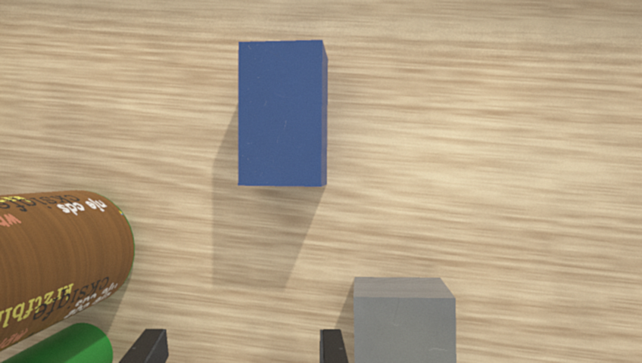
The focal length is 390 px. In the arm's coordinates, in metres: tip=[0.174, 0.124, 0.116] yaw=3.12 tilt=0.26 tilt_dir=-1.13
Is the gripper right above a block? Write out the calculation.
Block: pixel (282, 113)
Going straight down, the gripper lands at: (293, 270)
Offset right in the image ≈ 0.000 m
Offset up in the image ≈ 0.082 m
Image right, in the arm's axes = (cos(yaw), sin(yaw)) = (cos(3.12), sin(3.12)) = (-1.000, 0.022)
Image up, in the arm's axes = (-sin(yaw), cos(yaw)) = (-0.022, -1.000)
Move = offset right × image right + offset up × image up = 0.000 × (-1.000, 0.022) + 0.082 × (-0.022, -1.000) = (-0.002, -0.082) m
New position = tip + move = (0.174, 0.124) + (-0.002, -0.082) = (0.172, 0.042) m
Length of the move = √((-0.002)² + (-0.082)²) = 0.082 m
Lined up (within 0.02 m)? 0.082 ≥ 0.02, so no
